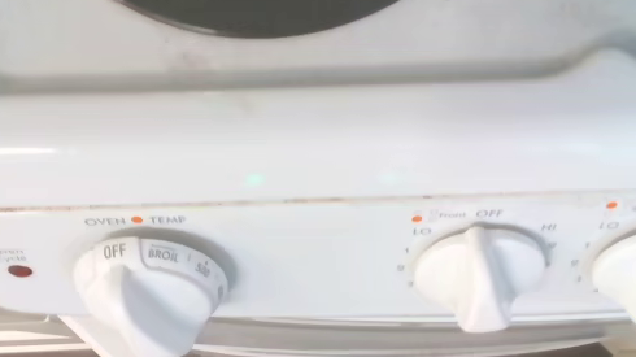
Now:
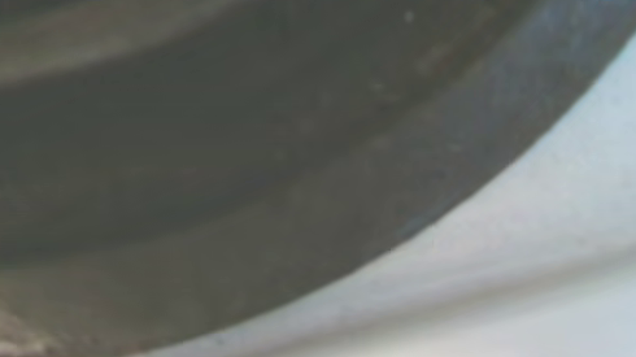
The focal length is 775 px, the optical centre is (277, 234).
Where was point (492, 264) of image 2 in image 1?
out of view
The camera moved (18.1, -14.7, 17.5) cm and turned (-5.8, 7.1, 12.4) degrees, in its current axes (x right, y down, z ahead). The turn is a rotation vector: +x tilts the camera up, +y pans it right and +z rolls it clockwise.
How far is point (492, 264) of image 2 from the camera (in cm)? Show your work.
Same point in image 1: out of view, so can't triangulate
Estimated depth ≈ 11.0 cm
